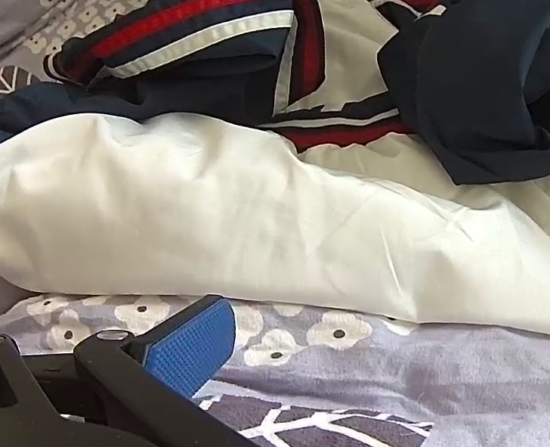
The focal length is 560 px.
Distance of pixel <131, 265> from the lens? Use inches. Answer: approx. 8.1 inches
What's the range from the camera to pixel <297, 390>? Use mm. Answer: approx. 180 millimeters
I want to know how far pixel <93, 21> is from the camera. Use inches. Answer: approx. 21.7 inches
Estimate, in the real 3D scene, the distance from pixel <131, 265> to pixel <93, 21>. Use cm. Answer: approx. 43.1 centimeters
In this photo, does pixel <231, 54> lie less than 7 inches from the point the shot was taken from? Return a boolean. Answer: false
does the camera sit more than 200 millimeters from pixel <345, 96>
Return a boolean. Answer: true
